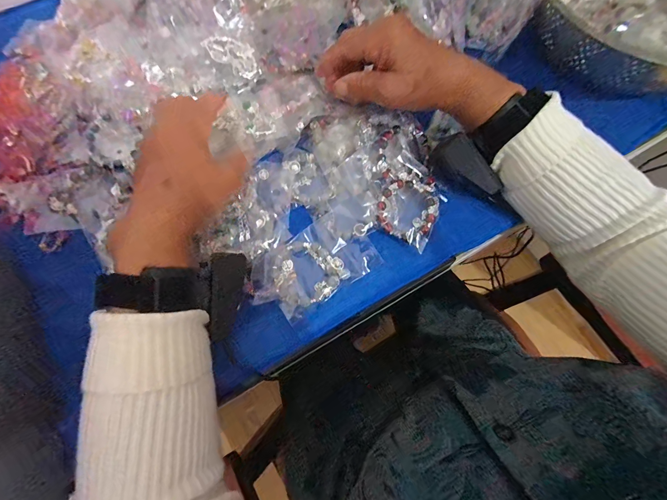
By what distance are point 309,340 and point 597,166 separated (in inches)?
11.63

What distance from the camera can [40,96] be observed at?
1.136 ft

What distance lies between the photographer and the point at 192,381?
21.6 cm

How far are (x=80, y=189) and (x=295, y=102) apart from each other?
0.239 metres

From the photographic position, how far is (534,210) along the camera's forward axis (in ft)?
0.976

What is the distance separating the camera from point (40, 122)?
34.8 cm

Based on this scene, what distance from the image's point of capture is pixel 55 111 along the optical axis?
345 mm

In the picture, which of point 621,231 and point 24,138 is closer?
point 621,231

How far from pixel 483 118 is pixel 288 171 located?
7.47 inches

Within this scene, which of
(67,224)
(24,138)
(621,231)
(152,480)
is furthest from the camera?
(24,138)

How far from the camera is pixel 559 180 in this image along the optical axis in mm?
273

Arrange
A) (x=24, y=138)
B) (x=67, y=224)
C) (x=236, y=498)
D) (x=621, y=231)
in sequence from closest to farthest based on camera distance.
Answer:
(x=236, y=498)
(x=621, y=231)
(x=67, y=224)
(x=24, y=138)

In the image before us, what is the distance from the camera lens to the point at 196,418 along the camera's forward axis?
8.38 inches

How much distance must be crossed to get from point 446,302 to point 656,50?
398 mm

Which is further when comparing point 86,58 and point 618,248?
point 86,58

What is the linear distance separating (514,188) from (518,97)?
0.254 ft

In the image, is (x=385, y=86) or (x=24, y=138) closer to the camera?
(x=385, y=86)

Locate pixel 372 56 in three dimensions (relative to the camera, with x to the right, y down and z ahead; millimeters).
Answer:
(35, -169, 278)

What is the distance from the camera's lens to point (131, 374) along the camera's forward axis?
190 mm

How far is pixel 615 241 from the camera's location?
27.6cm

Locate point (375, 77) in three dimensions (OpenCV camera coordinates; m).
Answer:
(0.038, -0.153, 0.283)

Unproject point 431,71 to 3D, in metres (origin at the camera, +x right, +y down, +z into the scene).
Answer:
(0.083, -0.149, 0.266)

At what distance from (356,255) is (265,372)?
0.453 ft
